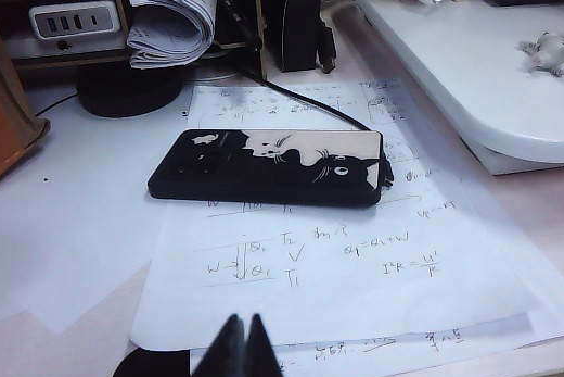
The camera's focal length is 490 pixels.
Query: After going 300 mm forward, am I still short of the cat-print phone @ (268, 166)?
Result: No.
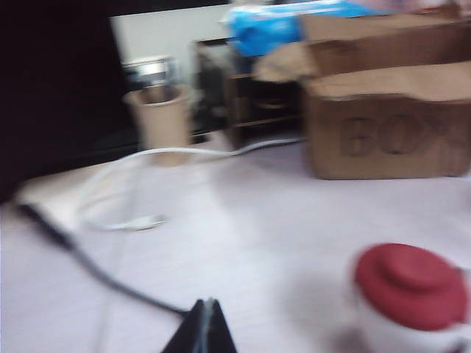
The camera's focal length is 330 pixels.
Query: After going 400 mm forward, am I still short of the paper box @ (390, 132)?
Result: No.
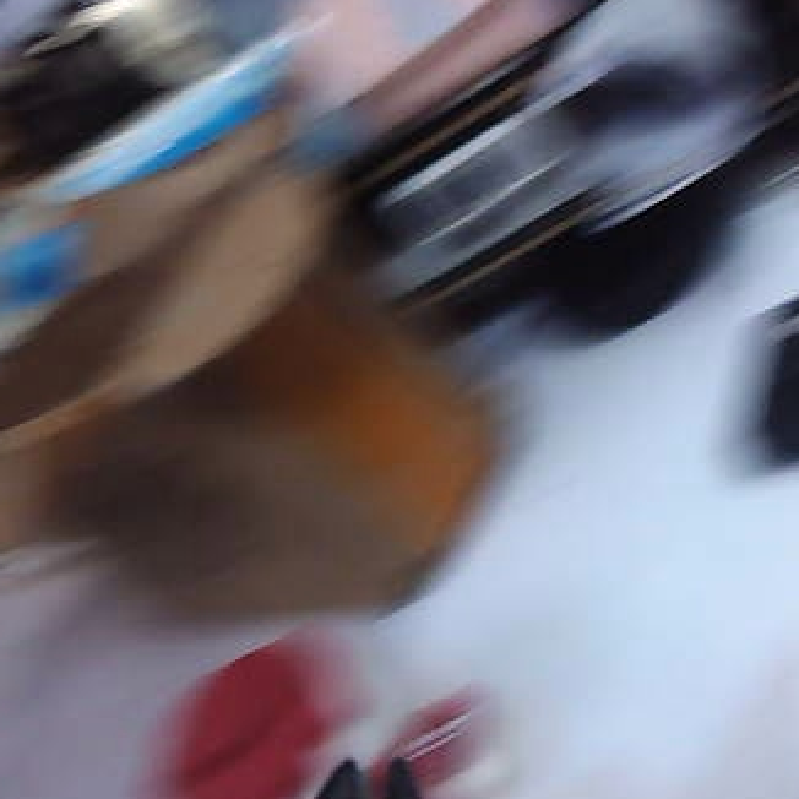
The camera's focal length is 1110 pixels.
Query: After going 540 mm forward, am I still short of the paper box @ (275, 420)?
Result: No.
